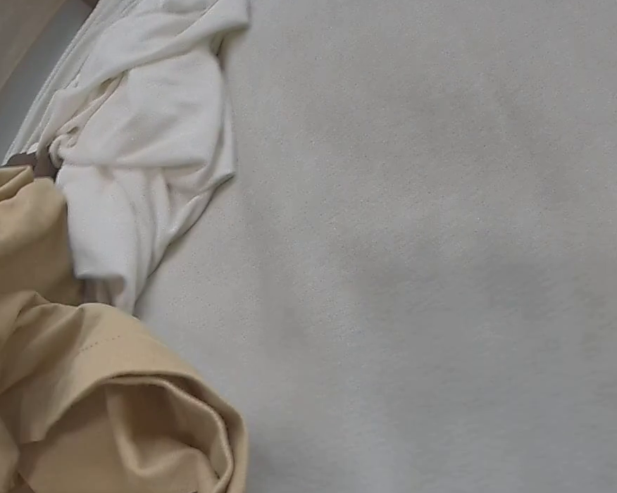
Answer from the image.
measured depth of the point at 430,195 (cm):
10.7
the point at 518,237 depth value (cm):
8.9
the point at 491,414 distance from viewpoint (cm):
7.3
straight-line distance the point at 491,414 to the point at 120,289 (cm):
14.1
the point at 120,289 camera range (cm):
14.3
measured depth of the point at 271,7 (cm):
21.0
